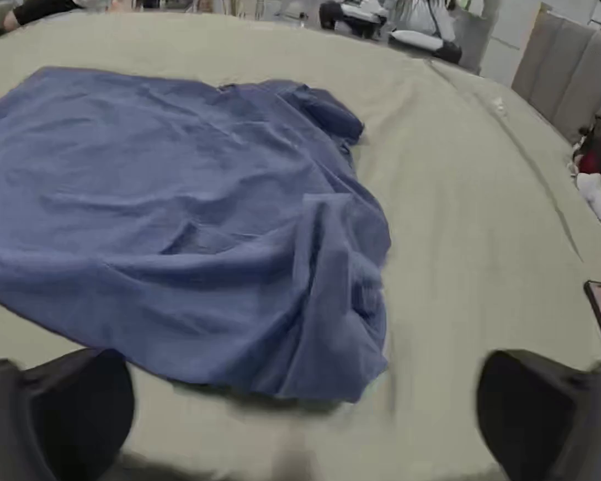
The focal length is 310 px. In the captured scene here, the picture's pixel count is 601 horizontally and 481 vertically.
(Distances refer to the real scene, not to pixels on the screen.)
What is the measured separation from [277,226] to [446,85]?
2.382 ft

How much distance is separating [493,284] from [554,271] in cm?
11.6

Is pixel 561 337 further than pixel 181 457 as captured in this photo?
Yes

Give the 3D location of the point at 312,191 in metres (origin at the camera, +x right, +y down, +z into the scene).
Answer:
(0.012, -0.047, 0.298)

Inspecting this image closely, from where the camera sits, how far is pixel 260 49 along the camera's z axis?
64.0cm

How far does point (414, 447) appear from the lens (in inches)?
6.88

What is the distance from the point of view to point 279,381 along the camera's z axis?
0.590ft

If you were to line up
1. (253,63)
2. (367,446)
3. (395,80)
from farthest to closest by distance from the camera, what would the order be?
(395,80) → (253,63) → (367,446)

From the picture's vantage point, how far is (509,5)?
1871mm

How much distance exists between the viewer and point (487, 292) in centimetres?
26.7

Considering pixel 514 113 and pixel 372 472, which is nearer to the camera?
pixel 372 472

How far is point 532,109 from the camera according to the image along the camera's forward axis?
2.554 ft

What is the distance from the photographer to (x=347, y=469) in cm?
16.3

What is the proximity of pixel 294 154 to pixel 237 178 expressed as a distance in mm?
70

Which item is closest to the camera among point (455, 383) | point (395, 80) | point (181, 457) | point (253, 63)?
point (181, 457)

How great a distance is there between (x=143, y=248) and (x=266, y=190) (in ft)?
0.405

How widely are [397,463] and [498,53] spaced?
3.344 m

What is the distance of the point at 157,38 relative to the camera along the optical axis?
0.628 metres

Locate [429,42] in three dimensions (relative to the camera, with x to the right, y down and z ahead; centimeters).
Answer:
(117.2, -174.6, 227.9)

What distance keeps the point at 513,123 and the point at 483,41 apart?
8.770ft

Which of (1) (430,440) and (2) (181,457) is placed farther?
(1) (430,440)

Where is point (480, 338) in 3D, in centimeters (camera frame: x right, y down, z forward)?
(15.1, 8.8, 23.4)

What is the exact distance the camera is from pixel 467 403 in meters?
0.197
